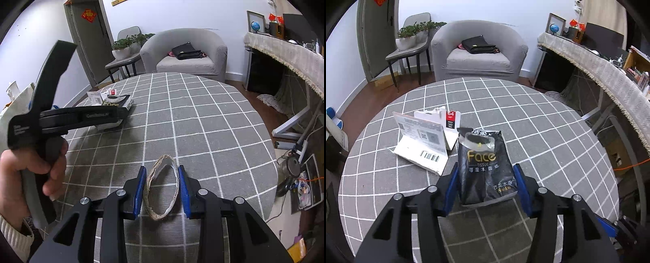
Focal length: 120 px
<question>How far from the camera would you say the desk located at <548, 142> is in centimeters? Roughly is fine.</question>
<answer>17 centimetres</answer>
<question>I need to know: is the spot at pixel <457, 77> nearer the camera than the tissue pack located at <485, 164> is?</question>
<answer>Nope</answer>
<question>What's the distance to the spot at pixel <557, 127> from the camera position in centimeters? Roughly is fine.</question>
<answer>20 centimetres</answer>
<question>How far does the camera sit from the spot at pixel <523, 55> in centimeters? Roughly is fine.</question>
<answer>75 centimetres</answer>
